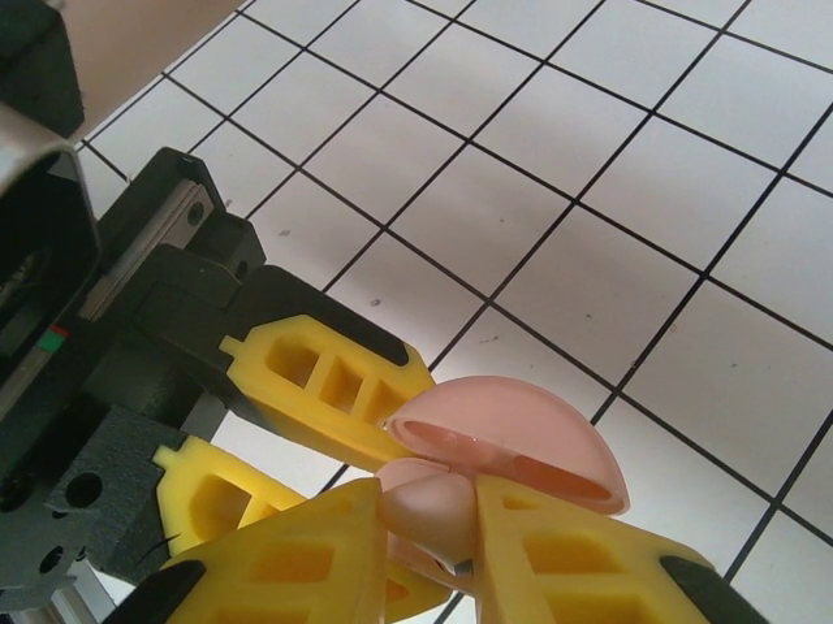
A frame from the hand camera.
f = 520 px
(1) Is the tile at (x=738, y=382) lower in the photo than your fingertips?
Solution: no
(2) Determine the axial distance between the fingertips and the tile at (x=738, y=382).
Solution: 18.9 cm
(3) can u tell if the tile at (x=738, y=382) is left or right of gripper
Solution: right
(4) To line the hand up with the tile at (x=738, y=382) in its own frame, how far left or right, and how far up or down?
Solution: right 19.0 cm, down 9.9 cm
